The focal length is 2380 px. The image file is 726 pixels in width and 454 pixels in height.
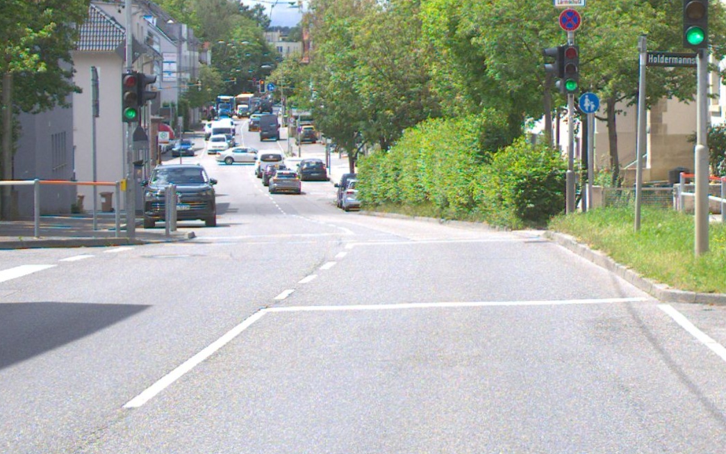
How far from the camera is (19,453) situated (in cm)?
1285

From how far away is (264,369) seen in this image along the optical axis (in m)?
18.0

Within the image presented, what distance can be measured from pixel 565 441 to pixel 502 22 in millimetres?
34320

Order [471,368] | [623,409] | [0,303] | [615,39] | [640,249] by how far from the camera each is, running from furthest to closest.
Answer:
1. [615,39]
2. [640,249]
3. [0,303]
4. [471,368]
5. [623,409]

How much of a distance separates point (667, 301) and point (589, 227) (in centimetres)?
1341

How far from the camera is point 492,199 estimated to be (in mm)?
56091

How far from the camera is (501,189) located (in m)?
53.7

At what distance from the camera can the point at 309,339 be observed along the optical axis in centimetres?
2099

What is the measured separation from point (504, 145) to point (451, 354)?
3631 centimetres

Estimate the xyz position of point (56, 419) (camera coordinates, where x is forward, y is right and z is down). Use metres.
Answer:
(14.68, -1.88, 1.17)

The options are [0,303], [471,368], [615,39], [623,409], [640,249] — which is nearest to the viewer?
[623,409]

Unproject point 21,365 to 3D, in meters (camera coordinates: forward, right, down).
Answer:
(18.98, -2.71, 1.09)

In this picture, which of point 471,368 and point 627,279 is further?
point 627,279

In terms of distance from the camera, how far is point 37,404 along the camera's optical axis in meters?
15.6

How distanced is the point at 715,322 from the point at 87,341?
18.8ft

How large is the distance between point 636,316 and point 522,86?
100 feet

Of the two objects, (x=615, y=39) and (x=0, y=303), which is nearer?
(x=0, y=303)

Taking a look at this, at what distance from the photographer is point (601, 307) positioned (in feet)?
79.8

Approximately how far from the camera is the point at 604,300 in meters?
25.4

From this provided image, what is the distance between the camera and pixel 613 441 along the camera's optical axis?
1328cm

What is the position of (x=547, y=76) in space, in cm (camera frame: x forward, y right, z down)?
(4777, 370, -301)

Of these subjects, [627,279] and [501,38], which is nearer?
[627,279]

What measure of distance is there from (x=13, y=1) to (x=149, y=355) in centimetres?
2769
